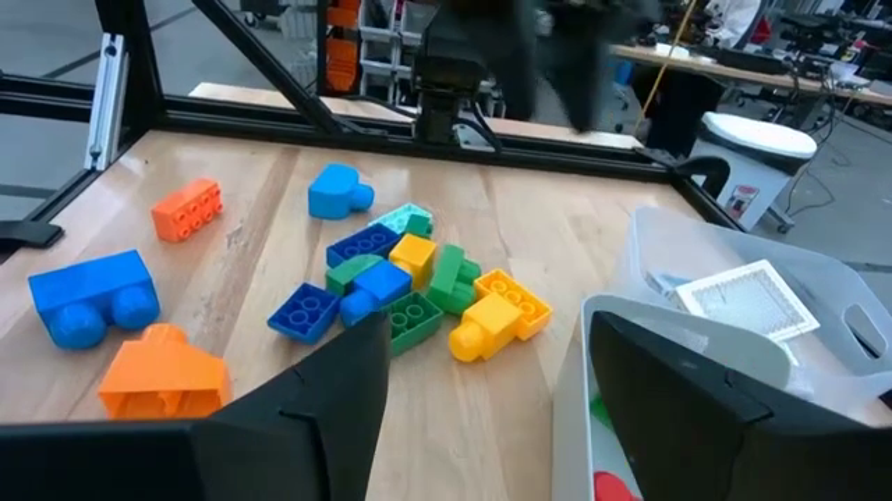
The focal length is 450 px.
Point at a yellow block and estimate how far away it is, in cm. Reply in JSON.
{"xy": [484, 331], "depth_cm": 33.1}
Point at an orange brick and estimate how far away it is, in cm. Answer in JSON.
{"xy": [190, 206], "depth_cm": 39.6}
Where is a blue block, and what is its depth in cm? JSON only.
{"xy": [94, 294], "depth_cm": 29.4}
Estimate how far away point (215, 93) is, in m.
0.650
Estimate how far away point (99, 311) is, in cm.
29.9
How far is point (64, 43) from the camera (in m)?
2.723
